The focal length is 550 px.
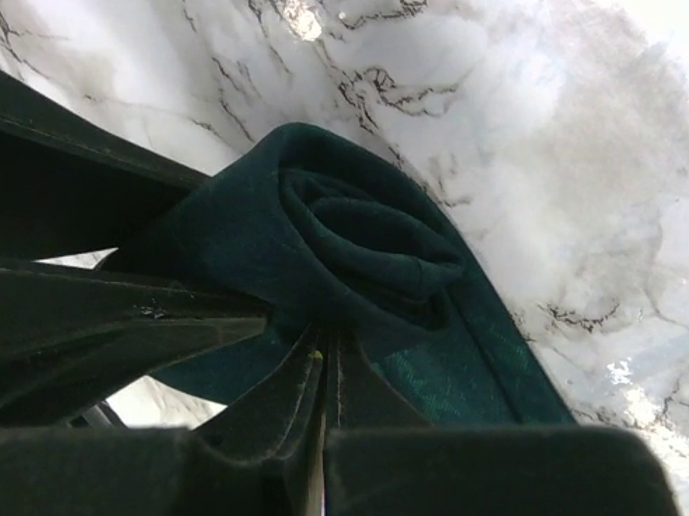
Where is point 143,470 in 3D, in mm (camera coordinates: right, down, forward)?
(-12, 13, 33)

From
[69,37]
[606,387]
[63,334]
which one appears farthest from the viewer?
[69,37]

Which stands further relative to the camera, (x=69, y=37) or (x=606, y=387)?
(x=69, y=37)

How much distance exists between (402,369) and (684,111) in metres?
0.108

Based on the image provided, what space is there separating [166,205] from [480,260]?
0.092 meters

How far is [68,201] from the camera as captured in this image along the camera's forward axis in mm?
111

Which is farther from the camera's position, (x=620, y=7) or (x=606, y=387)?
(x=606, y=387)

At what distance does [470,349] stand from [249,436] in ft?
0.358

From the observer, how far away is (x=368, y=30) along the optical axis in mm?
157

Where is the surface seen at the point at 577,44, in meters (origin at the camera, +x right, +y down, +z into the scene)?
(0.059, -0.054, 0.138)

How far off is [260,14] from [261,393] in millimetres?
124

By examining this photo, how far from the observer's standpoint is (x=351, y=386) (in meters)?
0.097

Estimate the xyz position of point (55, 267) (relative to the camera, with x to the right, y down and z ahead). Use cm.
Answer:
(-4.6, 0.1, 8.8)

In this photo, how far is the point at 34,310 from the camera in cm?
8.1

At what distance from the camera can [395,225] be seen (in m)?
0.139

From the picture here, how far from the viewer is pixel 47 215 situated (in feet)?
0.369

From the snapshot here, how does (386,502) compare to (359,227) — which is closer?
(386,502)

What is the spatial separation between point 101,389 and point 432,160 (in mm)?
106

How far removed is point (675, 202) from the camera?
0.140 m

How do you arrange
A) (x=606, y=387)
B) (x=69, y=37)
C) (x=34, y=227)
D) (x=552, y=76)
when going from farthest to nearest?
1. (x=69, y=37)
2. (x=606, y=387)
3. (x=552, y=76)
4. (x=34, y=227)

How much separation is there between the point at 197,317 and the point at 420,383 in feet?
0.310

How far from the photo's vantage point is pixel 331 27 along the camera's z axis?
0.162 m

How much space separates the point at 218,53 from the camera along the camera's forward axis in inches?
7.07
